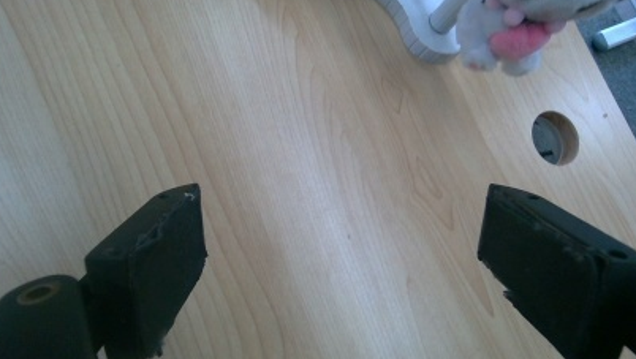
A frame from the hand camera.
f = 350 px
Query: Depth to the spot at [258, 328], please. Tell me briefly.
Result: Looks like 22.3 centimetres.
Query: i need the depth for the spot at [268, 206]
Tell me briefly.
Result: 23.7 centimetres or so.
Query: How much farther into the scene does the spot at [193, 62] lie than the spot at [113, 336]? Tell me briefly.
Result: 17.7 centimetres, approximately.
